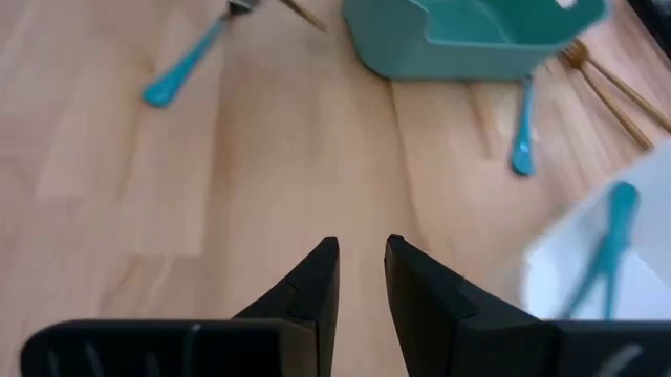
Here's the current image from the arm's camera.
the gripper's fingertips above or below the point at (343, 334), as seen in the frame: above
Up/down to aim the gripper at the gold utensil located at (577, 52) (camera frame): up
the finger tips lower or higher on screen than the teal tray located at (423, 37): lower
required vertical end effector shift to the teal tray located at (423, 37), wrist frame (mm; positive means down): -73
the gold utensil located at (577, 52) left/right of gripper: right
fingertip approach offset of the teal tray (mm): 165
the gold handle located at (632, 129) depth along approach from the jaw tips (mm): 236
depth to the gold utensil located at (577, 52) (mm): 353
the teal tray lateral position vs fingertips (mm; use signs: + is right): +52
